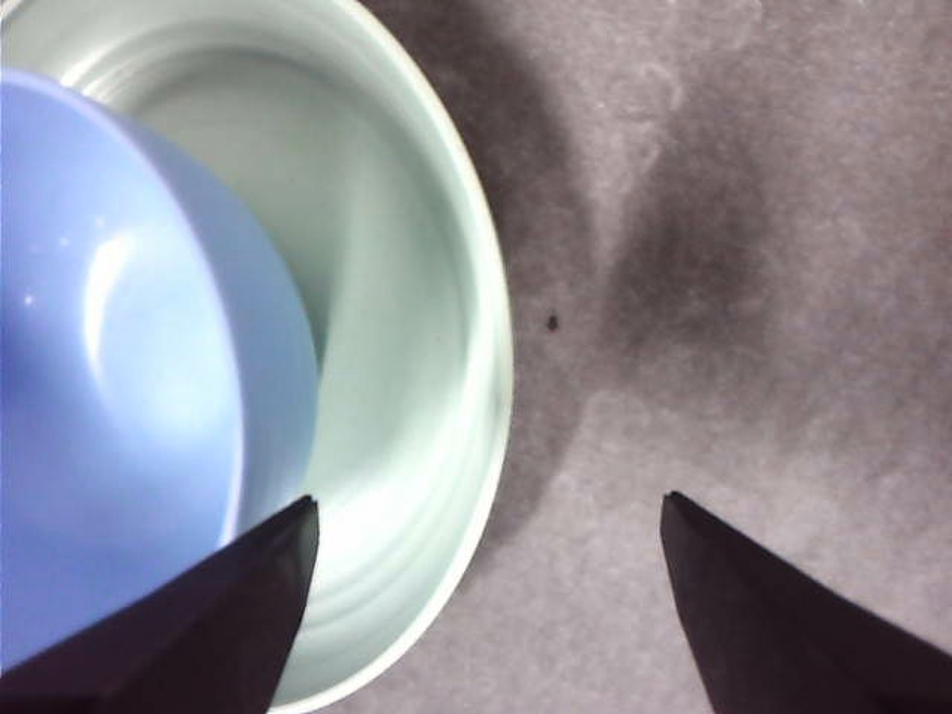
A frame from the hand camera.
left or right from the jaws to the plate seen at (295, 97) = Left.
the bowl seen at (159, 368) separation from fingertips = 12.4cm.
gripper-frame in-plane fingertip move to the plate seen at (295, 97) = Left by 5.4cm, then up by 7.1cm.
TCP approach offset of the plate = 9.4cm.
